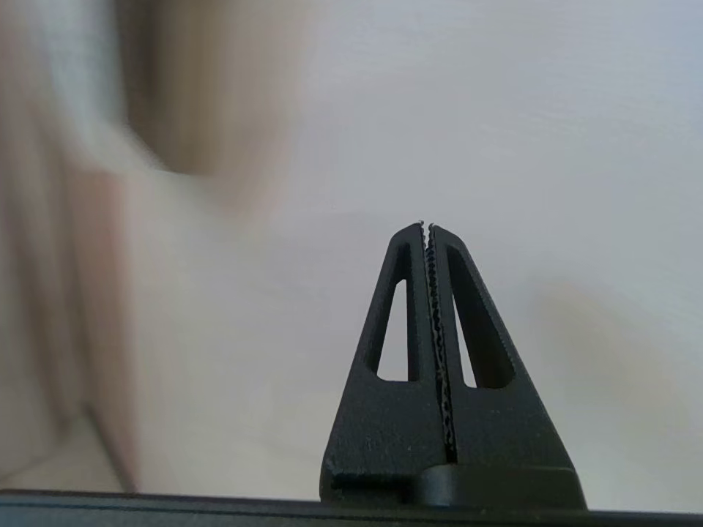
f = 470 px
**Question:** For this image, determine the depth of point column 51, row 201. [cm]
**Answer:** About 67.6 centimeters from the camera.

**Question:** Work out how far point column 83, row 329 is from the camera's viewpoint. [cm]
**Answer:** Somewhere near 76.7 centimeters.

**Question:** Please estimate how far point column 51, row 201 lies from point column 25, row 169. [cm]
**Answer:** It's about 7.0 centimeters.

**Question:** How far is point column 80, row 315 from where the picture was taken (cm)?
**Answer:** The camera is 74.4 centimeters from point column 80, row 315.

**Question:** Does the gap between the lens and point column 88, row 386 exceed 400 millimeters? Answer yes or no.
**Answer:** Yes.

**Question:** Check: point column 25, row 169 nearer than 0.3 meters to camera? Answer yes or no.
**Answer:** No.

